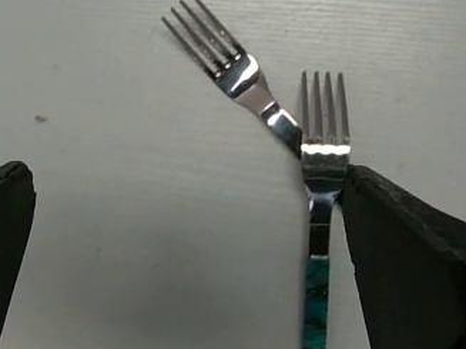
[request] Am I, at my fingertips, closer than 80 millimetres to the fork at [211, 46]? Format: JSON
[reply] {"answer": false}
